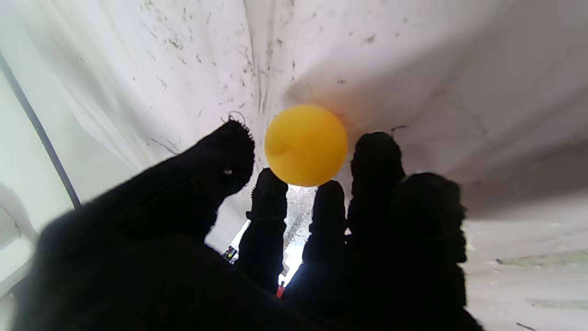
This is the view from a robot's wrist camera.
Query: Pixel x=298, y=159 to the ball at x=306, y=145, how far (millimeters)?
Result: 7mm
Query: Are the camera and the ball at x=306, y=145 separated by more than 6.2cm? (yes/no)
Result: yes
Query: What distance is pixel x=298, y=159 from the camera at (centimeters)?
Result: 10.9cm
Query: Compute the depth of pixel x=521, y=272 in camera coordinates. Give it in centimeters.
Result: 13.6cm
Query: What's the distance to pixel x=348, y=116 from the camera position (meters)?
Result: 0.120m
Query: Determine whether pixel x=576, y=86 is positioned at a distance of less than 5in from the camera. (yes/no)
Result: yes
